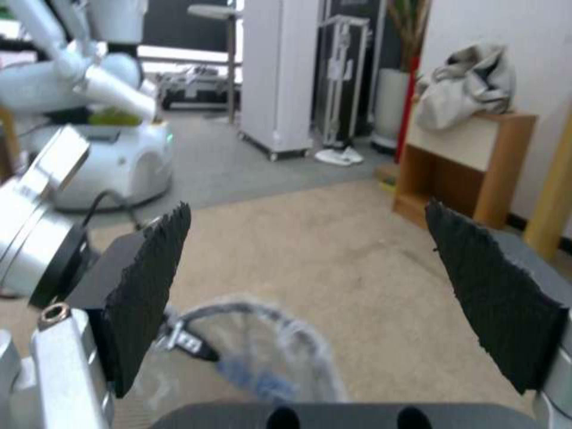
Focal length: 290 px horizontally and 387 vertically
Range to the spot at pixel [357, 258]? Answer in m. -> I'd estimate 1.130 m.
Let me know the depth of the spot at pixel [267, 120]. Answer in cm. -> It's 200.7 cm away.
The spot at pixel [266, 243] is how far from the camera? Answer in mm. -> The depth is 1149 mm.
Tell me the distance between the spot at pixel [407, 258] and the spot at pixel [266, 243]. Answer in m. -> My estimate is 0.573 m.
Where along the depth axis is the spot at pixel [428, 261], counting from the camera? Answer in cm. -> About 116.6 cm from the camera.
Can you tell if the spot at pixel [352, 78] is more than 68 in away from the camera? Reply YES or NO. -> YES.
